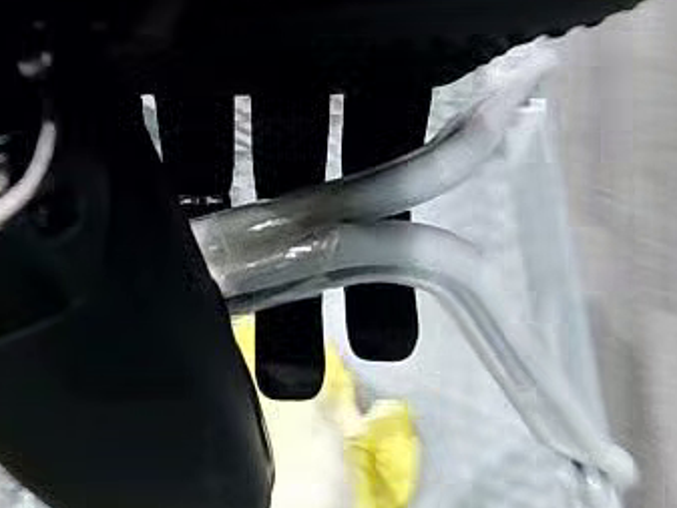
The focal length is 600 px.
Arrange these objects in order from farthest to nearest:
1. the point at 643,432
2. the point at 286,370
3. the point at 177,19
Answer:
the point at 643,432 > the point at 286,370 > the point at 177,19

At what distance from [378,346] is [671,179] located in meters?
0.669

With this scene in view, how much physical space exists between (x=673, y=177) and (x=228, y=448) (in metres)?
0.738

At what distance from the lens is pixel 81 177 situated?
2.27 inches

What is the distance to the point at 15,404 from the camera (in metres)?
0.064

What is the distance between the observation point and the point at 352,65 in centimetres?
6.8

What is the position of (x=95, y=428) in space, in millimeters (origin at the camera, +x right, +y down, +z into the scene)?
(-30, 21, 70)

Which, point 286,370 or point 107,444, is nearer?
point 107,444

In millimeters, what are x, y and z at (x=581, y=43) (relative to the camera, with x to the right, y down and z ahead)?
(294, -260, 819)

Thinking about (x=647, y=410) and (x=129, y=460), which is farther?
(x=647, y=410)

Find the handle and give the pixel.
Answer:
[446, 262]

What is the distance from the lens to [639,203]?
2.333ft

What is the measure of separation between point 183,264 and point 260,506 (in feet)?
0.158

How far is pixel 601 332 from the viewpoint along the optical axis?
662 mm

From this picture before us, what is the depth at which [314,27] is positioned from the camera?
60mm

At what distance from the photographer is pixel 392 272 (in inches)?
3.73

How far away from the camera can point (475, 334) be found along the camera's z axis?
10.8cm
